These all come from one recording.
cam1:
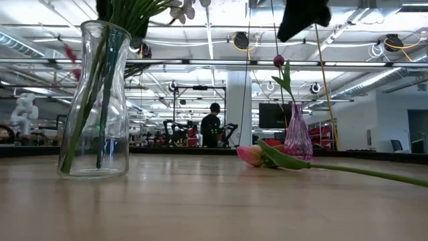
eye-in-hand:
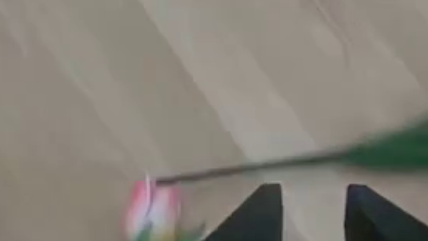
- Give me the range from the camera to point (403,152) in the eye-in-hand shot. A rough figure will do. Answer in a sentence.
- The camera is 0.33 m from point (403,152) in the eye-in-hand shot.
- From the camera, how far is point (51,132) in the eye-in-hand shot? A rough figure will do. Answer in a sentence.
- It's roughly 0.36 m from the lens.
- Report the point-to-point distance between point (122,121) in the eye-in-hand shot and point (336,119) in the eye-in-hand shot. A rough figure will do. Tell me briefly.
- Estimated: 0.15 m.
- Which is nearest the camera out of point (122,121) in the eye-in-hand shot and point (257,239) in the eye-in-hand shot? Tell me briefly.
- Closer: point (257,239) in the eye-in-hand shot
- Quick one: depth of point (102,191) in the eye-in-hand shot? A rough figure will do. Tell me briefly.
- Maybe 0.35 m.
